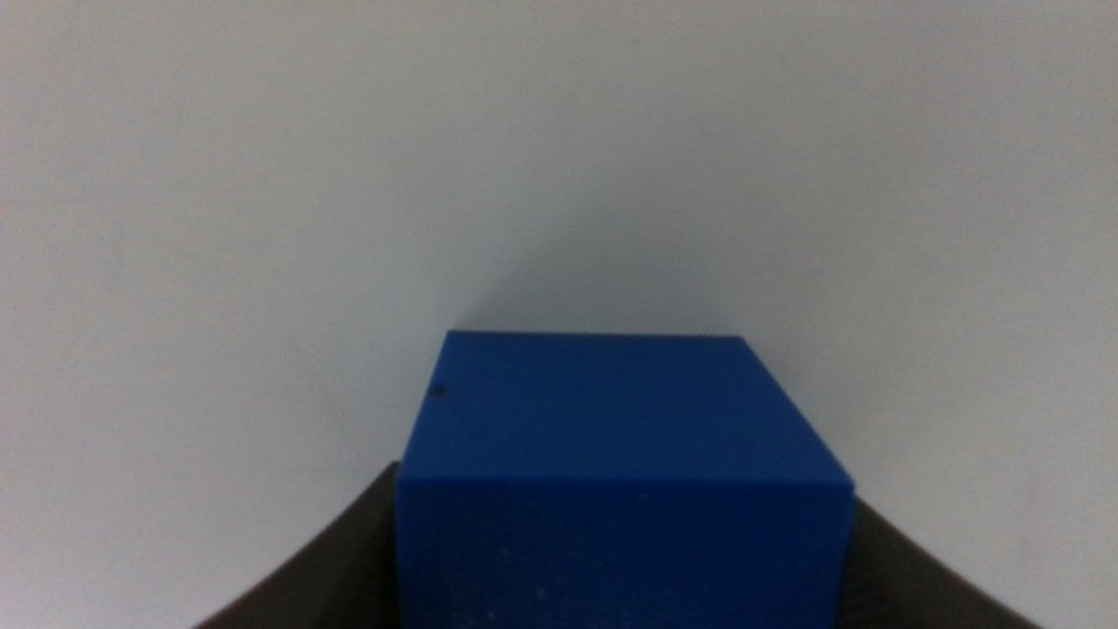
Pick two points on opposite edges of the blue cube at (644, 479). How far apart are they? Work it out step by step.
True size: about 5.3 cm
Edge pixels: (397, 479), (849, 479)
Size in pixels = 849 - 397 = 452 px
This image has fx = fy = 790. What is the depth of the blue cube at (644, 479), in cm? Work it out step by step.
Depth = focal length * true size / size in pixels = 790 * 5.3 / 452 = 9.3 cm
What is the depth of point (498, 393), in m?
0.115
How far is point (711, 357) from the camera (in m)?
0.135
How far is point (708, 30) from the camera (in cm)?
12.8
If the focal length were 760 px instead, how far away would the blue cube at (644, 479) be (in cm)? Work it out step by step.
Depth = focal length * true size / size in pixels = 760 * 5.3 / 452 = 8.9 cm
